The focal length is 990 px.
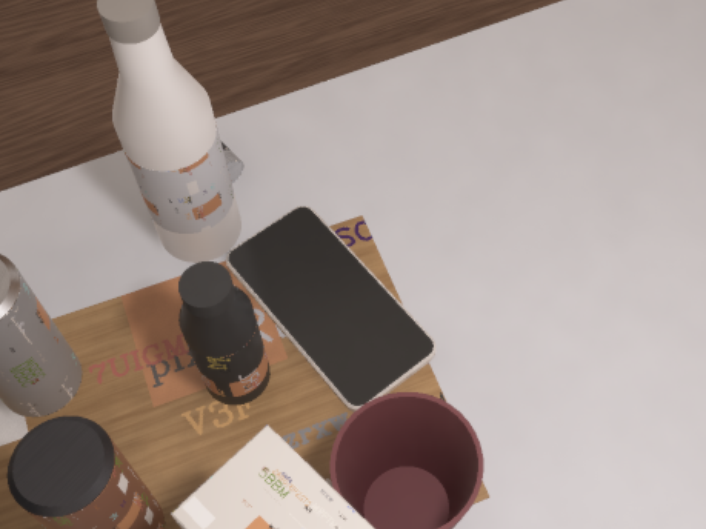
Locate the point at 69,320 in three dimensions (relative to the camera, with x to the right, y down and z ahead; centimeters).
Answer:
(-19.6, 3.9, 70.9)

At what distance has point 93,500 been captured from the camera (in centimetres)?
51.1

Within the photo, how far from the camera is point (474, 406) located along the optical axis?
66.3cm

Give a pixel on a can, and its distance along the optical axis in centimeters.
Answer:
(2,332), 57.4 centimeters

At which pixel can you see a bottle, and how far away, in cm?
(168, 131), 60.2 cm

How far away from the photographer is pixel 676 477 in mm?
632

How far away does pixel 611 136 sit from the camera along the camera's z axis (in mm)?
770

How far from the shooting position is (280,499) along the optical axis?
47.9cm

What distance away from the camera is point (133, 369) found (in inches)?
27.09

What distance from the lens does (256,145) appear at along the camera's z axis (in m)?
0.78

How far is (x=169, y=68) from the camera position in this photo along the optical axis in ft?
1.91

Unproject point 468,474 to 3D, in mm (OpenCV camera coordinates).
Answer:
(67, 122, 574)

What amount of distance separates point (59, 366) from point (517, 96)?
15.97 inches

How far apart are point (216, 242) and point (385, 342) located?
0.14 metres

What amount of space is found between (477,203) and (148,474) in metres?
0.30
